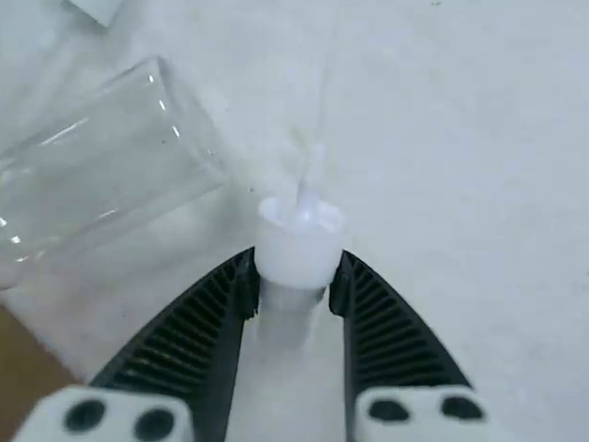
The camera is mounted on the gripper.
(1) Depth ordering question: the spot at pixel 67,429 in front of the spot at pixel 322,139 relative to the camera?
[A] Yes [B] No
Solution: [A] Yes
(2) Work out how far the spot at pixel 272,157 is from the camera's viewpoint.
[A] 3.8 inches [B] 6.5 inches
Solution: [B] 6.5 inches
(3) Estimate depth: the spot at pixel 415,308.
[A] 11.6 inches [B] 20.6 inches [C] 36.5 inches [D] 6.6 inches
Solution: [D] 6.6 inches
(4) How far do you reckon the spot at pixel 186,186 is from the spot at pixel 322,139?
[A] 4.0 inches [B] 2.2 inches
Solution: [B] 2.2 inches
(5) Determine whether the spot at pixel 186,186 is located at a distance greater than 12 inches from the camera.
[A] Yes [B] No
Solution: [B] No
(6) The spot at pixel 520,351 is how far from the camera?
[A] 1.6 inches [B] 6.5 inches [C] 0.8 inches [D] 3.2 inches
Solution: [B] 6.5 inches
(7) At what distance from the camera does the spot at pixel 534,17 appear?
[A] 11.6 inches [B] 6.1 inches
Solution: [B] 6.1 inches
